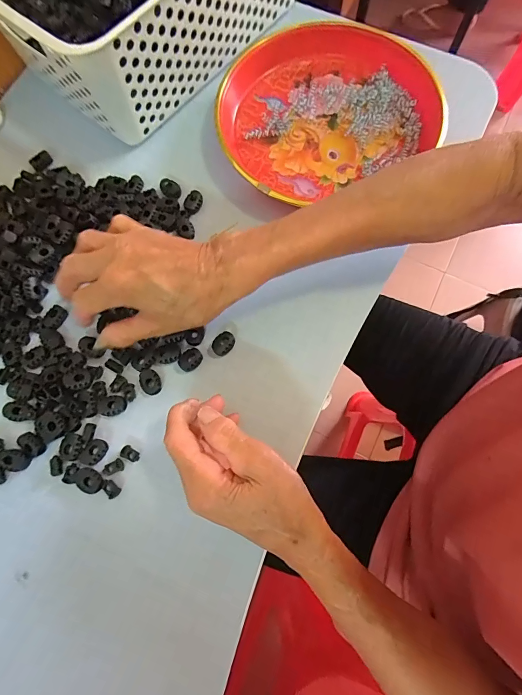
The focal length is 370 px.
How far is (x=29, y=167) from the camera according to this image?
37.5 centimetres

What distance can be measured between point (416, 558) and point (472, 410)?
0.525 feet

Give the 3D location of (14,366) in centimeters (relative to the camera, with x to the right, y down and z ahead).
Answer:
(-21.1, 1.6, 31.6)

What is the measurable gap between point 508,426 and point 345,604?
0.176 metres

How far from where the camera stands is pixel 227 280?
0.259 metres

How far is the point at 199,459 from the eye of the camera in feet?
0.793

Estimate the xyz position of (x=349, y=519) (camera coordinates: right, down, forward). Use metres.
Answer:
(0.112, 0.218, 0.468)

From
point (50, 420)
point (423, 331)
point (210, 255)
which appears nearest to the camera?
point (210, 255)

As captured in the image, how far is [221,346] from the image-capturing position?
320 mm

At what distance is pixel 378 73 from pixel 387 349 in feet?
1.048

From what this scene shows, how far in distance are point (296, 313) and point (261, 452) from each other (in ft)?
0.489

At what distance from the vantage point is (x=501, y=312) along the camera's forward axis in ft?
2.645

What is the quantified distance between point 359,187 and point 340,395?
799mm

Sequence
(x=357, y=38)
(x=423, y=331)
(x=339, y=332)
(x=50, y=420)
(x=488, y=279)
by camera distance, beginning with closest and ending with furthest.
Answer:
1. (x=50, y=420)
2. (x=339, y=332)
3. (x=357, y=38)
4. (x=423, y=331)
5. (x=488, y=279)

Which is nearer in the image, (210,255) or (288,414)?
(210,255)

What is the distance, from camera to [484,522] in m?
0.274

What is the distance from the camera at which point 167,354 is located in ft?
1.044

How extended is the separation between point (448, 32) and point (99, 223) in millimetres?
1718

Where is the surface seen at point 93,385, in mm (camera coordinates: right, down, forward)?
(-143, 32, 313)

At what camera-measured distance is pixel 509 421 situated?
0.280 m

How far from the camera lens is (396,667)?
247 millimetres

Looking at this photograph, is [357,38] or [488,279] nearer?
[357,38]

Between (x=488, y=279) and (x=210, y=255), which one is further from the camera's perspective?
(x=488, y=279)
